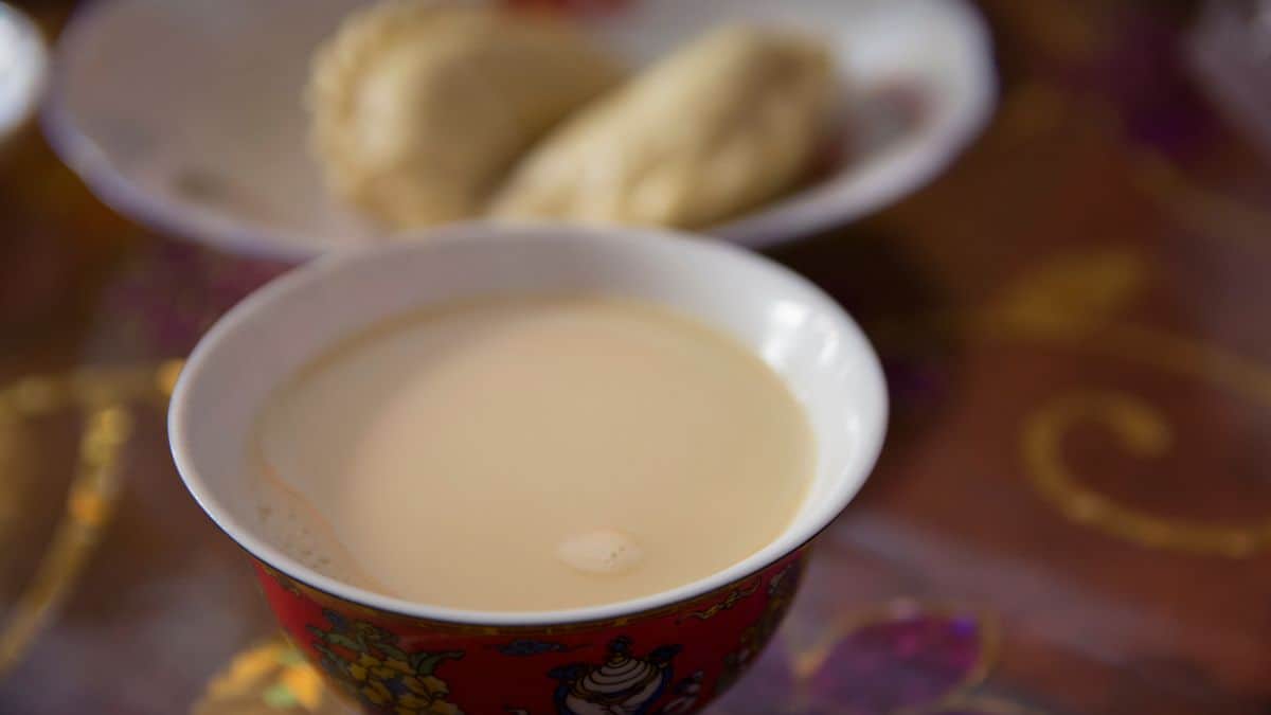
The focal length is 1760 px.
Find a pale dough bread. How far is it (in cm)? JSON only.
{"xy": [684, 138], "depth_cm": 40.8}
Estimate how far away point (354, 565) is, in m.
0.258
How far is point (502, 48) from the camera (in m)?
0.437
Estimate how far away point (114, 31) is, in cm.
46.2
